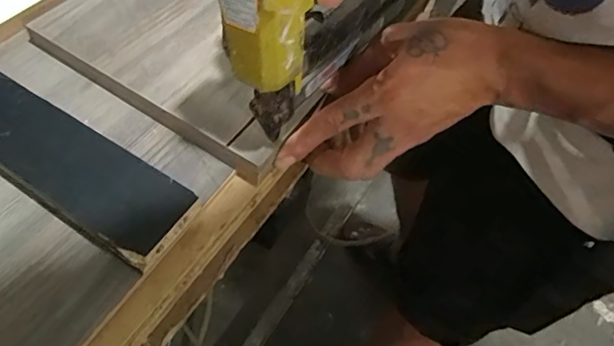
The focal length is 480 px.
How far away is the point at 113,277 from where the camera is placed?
27.3 cm

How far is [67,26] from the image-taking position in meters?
0.366

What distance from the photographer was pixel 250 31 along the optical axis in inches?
9.37

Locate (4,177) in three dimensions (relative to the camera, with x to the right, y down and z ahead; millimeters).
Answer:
(-198, 3, 299)

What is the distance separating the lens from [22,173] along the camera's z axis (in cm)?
28.8

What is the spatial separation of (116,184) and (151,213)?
0.099 ft

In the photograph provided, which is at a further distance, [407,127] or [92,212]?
[407,127]

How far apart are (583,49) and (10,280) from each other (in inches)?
13.83

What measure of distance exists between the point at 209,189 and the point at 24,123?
0.134 m

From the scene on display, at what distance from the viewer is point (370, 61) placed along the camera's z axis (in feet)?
1.082

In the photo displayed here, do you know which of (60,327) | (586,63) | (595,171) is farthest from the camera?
(595,171)

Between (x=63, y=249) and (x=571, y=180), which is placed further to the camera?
(x=571, y=180)

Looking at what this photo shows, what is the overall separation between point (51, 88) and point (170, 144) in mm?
110

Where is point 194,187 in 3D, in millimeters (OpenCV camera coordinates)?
(-75, 9, 316)

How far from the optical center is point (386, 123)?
320 millimetres

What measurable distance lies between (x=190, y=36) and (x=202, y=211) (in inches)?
5.91

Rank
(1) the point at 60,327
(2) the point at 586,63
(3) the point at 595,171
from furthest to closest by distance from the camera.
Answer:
(3) the point at 595,171
(2) the point at 586,63
(1) the point at 60,327

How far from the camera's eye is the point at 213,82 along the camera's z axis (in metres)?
0.348

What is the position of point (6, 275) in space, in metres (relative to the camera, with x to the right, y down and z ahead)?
(-0.172, 0.058, 0.265)

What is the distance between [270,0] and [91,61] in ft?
0.634

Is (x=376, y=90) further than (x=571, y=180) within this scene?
No

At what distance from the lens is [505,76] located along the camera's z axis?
310 mm

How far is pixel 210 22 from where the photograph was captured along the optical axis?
0.387m
